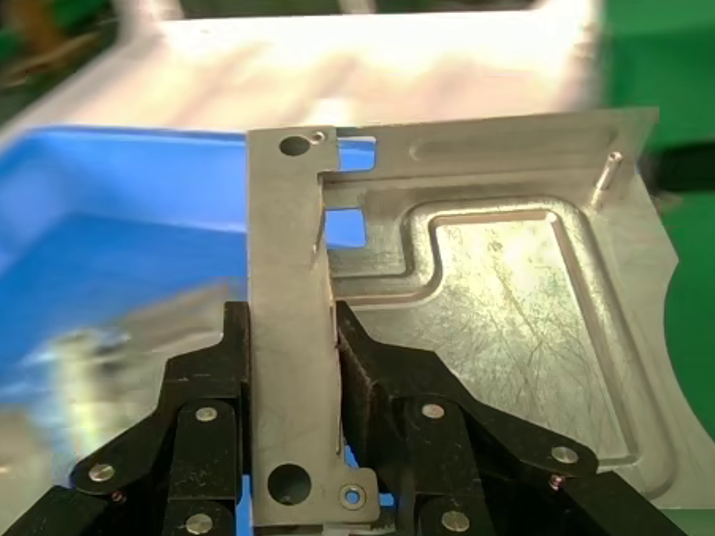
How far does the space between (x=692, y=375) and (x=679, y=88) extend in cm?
92.1

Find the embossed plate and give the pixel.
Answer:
[503, 317]

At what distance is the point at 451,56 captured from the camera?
2.144ft

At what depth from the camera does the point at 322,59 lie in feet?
2.26

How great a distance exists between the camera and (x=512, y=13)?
0.68 meters

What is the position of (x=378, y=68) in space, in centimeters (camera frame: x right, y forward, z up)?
(1.6, 65.9, 18.3)

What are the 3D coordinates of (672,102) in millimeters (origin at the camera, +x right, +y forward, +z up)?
(586, 1440, 311)

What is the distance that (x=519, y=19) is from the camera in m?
0.67

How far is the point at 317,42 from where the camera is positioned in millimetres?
714

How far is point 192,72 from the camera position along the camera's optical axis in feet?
2.34

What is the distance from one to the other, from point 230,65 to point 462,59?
0.757ft

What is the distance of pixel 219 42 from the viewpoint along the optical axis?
75.6 centimetres

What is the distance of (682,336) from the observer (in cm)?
70.4
